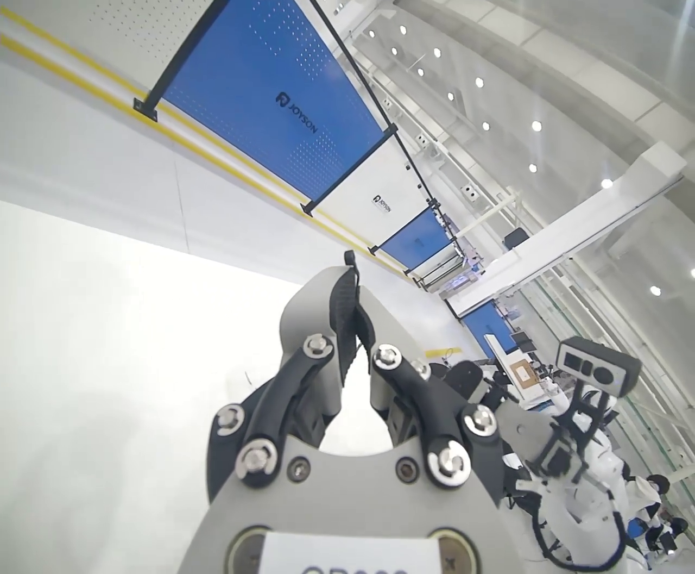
Check whether point (x=282, y=26) lies at a greater depth than point (x=488, y=64).
no
How far back from the lens is point (x=178, y=150)? Answer in cm. Roughly is fine. Say it as you would aloud.
one hundred fifty-four centimetres
Please give distance of point (x=488, y=64) from point (x=342, y=196). Answer in cm. Roughly is fine. Say it as you would aloud.
three hundred ninety-nine centimetres
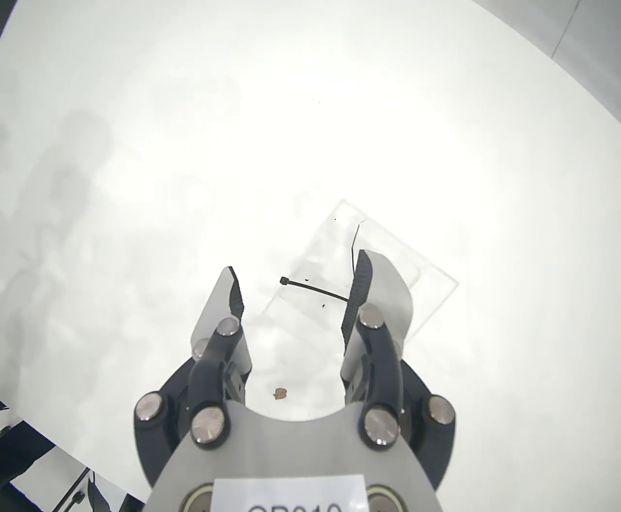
How far back from the lens is point (x=416, y=145)? Answer in cm. Roughly is fine. Say it as you would aloud.
eighteen centimetres
Please give distance of point (x=131, y=235) from point (x=416, y=145). Answer in cm. Roughly is fine. Say it as you would aloud.
twenty-five centimetres
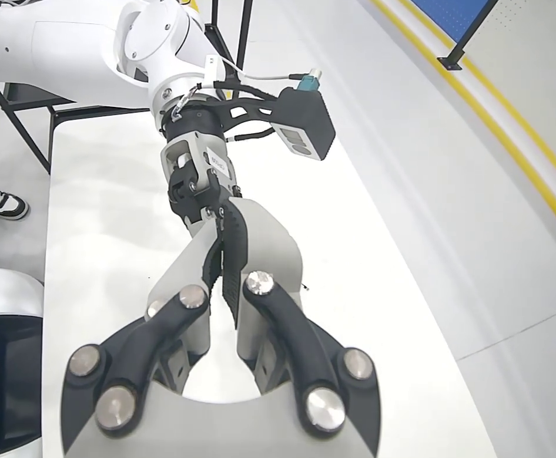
How far back from the lens is point (x=351, y=29)? Answer in cm. Roughly is fine. Say it as you would aloud.
one hundred ninety-eight centimetres
Please give distance of point (x=351, y=29) from point (x=13, y=53). Answer in cm. Roughly is fine. Say it as you would aloud.
two hundred twenty-eight centimetres
